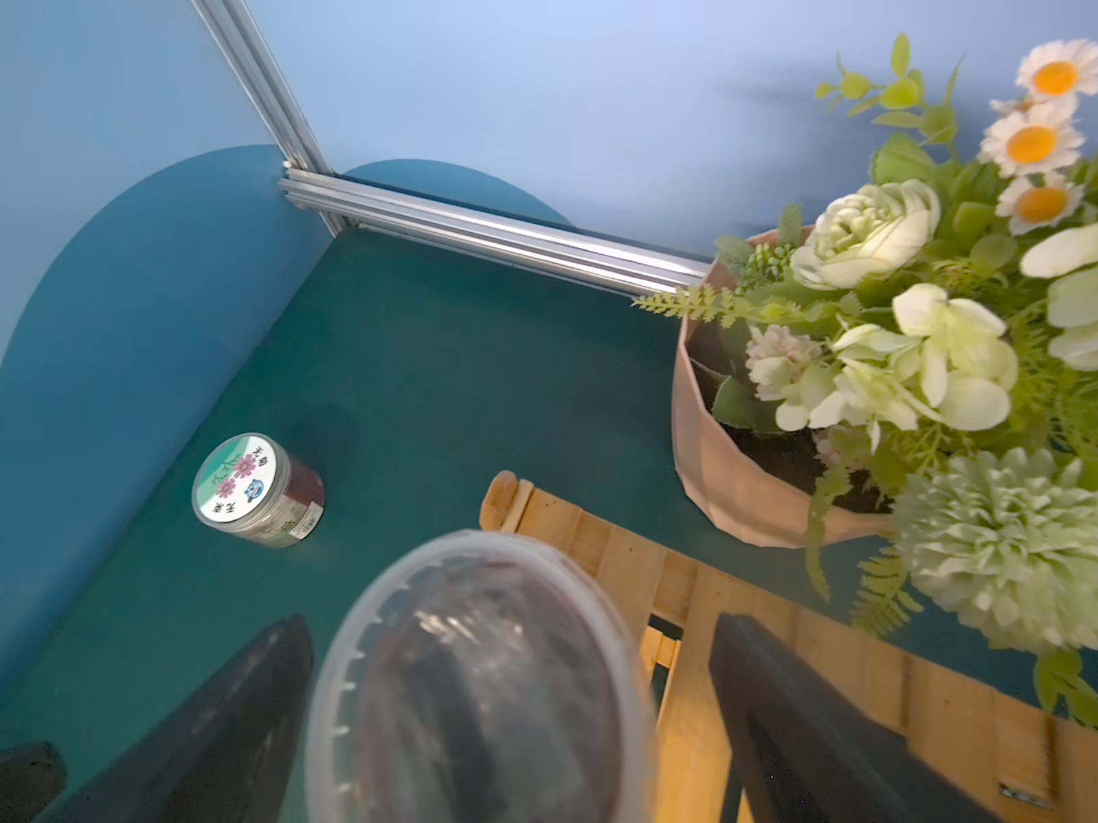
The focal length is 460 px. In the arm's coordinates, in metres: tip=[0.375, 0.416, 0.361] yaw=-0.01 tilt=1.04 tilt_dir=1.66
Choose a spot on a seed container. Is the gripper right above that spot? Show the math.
Seed container: at (479, 685)
Spot straight below the gripper: (508, 650)
Offset right in the picture ≈ -0.005 m
Offset up in the picture ≈ -0.006 m
Picture right, in the arm's axes = (cos(yaw), sin(yaw)) = (cos(-0.01), sin(-0.01)) = (1.000, -0.010)
Picture up, in the arm's axes = (-sin(yaw), cos(yaw)) = (0.010, 1.000)
Move = offset right × picture right + offset up × picture up = -0.005 × (1.000, -0.010) + (-0.006) × (0.010, 1.000) = (-0.005, -0.006) m
New position = tip + move = (0.375, 0.416) + (-0.005, -0.006) = (0.370, 0.410) m
Length of the move = √((-0.005)² + (-0.006)²) = 0.008 m
Lined up (within 0.02 m)? 0.008 < 0.02, so yes
